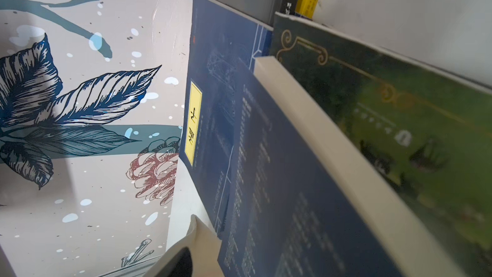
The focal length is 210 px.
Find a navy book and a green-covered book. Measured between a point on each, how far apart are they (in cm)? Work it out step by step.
Navy book: at (228, 37), depth: about 16.2 cm
Green-covered book: at (473, 155), depth: about 6.3 cm
Offset in the image plane: about 12.3 cm
Depth offset = 16.2 - 6.3 = 9.9 cm
Distance = sqrt(offset in the image plane^2 + depth offset^2) = sqrt(12.3^2 + 9.9^2) = 15.8 cm
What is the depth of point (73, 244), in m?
0.614
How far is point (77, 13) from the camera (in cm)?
33.2
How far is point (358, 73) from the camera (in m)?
0.089
